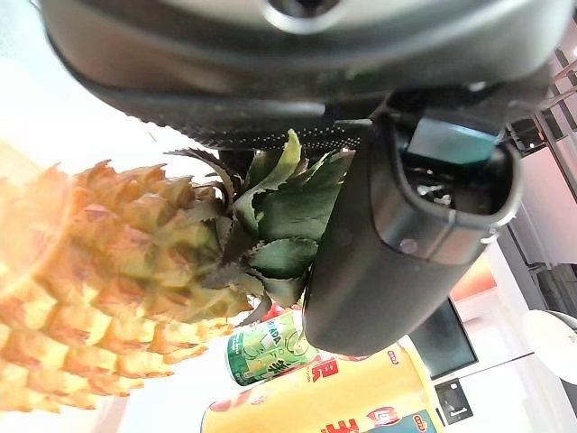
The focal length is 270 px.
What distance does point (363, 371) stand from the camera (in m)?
0.243

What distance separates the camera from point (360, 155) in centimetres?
6.0

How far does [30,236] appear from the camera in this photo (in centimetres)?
7.3

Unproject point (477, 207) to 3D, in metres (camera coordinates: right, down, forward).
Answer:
(0.033, -0.004, 0.051)

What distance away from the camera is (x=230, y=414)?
0.233 meters

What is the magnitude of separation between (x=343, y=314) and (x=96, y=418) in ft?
0.503

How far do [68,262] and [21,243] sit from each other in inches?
0.48

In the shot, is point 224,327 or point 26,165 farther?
point 26,165

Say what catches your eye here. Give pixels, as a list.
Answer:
- green can (270, 346)
- leaves (275, 212)
- yellow container (361, 400)

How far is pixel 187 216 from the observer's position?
8.8 centimetres

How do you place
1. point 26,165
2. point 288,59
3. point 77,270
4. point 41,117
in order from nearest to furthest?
point 288,59, point 77,270, point 26,165, point 41,117

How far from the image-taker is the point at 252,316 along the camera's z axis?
9.7 centimetres

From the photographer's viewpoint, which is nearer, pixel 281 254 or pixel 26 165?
pixel 281 254

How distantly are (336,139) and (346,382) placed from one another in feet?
0.752

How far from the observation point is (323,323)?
0.267 ft

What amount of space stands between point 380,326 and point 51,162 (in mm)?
262

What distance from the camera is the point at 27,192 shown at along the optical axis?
80 mm

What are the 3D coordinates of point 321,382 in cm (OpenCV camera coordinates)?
(1.8, 13.4, 24.0)
